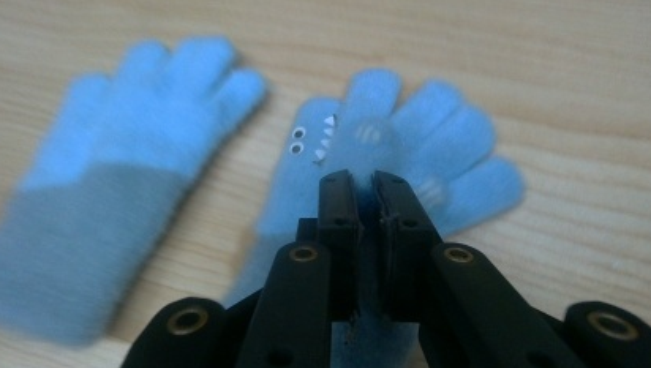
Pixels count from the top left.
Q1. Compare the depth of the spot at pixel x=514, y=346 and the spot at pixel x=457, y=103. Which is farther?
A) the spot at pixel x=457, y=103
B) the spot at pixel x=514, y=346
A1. A) the spot at pixel x=457, y=103

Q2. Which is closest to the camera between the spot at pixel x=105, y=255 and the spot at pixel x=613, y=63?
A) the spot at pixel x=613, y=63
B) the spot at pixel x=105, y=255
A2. B) the spot at pixel x=105, y=255

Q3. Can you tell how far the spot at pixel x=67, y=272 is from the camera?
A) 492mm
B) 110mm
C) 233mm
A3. B) 110mm

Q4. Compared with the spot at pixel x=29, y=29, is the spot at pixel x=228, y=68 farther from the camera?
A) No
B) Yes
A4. A) No

